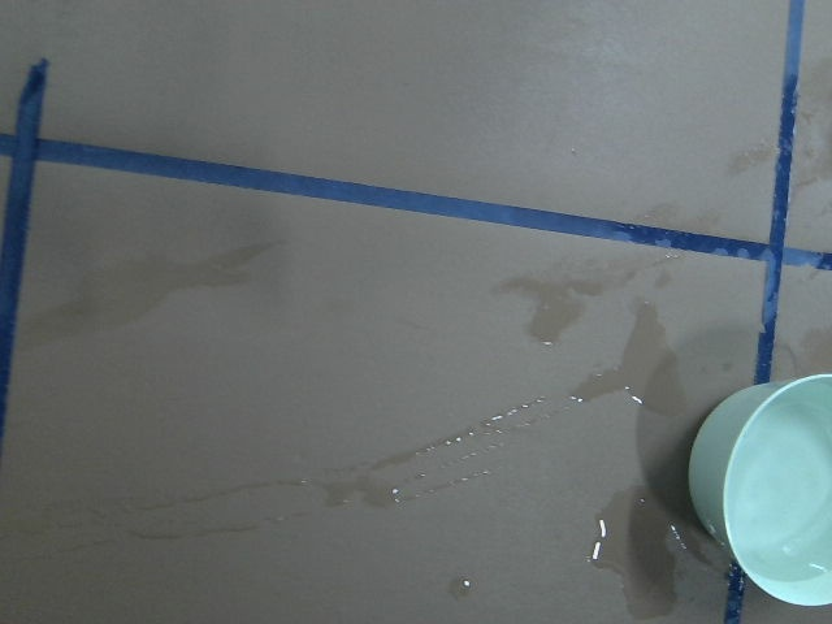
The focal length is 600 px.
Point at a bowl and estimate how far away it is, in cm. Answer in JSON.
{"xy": [761, 455], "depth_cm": 34.0}
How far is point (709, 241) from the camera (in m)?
0.34
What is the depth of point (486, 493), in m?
0.32
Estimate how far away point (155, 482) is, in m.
0.29
